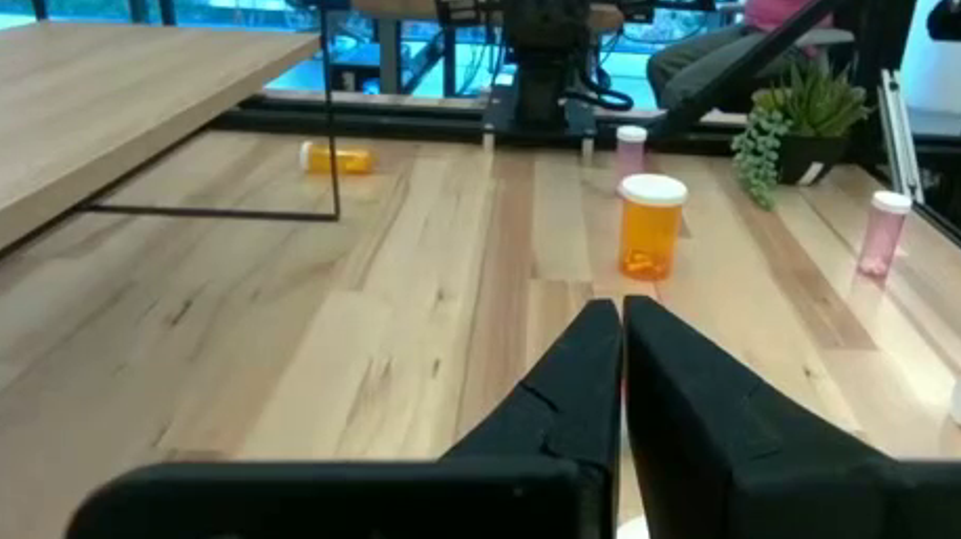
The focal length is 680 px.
**Question:** If the image centre were the origin and the x-axis pointed left, would the wide orange medicine bottle at x=653, y=191's x value be negative or positive? Answer in JSON.
**Answer:** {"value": "negative"}

**Question:** For someone being photographed and looking back at this camera, is the wide orange medicine bottle at x=653, y=191 on their left or right? Answer in JSON.
**Answer:** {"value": "left"}

